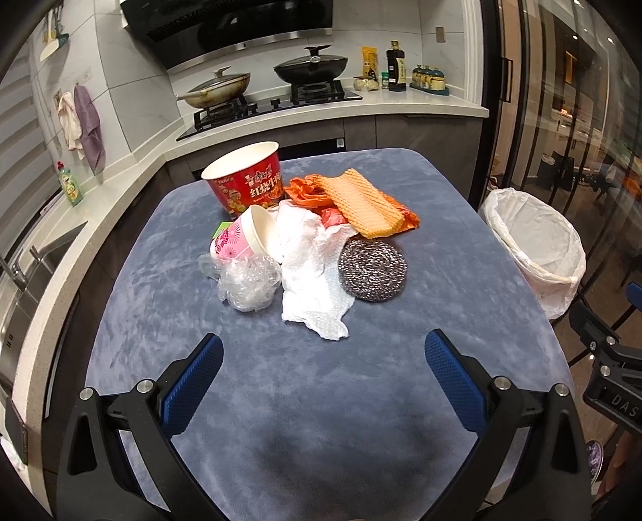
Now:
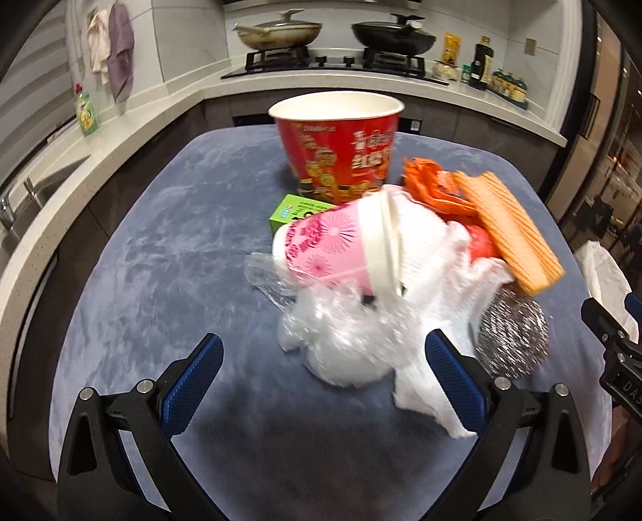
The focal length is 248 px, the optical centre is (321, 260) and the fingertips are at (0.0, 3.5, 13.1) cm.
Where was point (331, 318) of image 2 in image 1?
[233, 272]
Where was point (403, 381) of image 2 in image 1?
[285, 306]
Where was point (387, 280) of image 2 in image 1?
[260, 249]
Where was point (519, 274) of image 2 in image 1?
[359, 228]
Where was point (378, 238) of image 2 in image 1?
[249, 229]
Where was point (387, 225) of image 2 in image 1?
[251, 222]
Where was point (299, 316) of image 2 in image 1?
[222, 277]
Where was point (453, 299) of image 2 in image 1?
[317, 256]
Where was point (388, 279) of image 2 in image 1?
[260, 249]
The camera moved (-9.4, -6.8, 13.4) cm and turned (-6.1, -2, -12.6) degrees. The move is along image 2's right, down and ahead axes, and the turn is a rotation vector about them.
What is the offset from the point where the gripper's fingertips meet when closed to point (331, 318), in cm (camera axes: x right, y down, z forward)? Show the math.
Same point in image 1: (233, 272)
Lens distortion: small
With the camera's turn undone = (233, 272) rotated by (6.1, 2, 12.6) degrees = (245, 227)
Parallax in y = 227 - 318 = -91 px
Pixels from centre = 227 - 260 = -33 px
Depth = (focal length * move down - pixels from centre * move ahead) / parallax = (248 * (-6.8) - (-33) * 13.4) / (-91) = (-1686.4 - (-442.2)) / (-91) = -1244.2 / (-91) = 13.7 cm
Right of the camera = (x - centre x) * depth / focal length = (331 - 321) * 13.7 / 248 = 0.6 cm
Down from the camera = (y - centre y) * depth / focal length = (318 - 260) * 13.7 / 248 = 3.2 cm
Offset = (right, down, depth) - fingertips = (0.6, 3.2, 13.7) - (0.0, 3.5, 13.1) = (0.6, -0.3, 0.6) cm
If I closed now, would that point be between the fingertips? maybe
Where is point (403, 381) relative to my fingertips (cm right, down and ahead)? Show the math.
Same point in image 1: (285, 306)
Lens distortion: too large to triangulate
Estimated depth ~ 14.9 cm
Right of the camera ~ 5.6 cm
Down from the camera ~ 8.3 cm
Offset = (right, down, depth) - fingertips = (5.6, 8.3, 14.9) - (0.0, 3.5, 13.1) = (5.6, 4.8, 1.8) cm
If I closed now, would that point be between the fingertips? no
